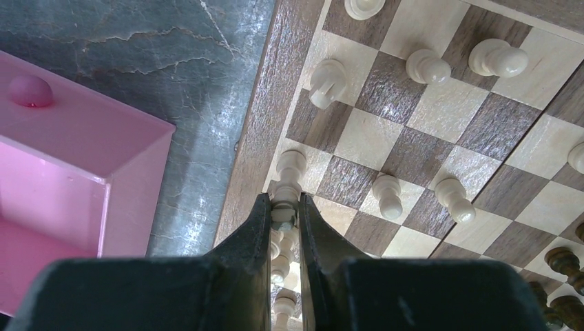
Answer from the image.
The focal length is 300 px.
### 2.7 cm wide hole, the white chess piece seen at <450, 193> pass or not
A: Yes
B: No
A: Yes

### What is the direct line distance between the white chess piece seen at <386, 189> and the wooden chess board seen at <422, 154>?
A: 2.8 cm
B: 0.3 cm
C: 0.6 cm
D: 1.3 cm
A: 2.8 cm

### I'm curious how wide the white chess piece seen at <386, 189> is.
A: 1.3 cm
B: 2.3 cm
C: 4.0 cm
A: 1.3 cm

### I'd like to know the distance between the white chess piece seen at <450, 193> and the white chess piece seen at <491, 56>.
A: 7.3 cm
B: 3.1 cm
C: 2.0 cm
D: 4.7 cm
A: 7.3 cm

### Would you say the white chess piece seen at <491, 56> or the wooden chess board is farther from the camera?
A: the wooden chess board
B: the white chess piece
A: the wooden chess board

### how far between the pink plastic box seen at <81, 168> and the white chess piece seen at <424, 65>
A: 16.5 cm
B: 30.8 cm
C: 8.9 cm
A: 16.5 cm

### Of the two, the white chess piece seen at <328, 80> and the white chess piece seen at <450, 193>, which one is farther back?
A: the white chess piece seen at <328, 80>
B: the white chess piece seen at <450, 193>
B: the white chess piece seen at <450, 193>

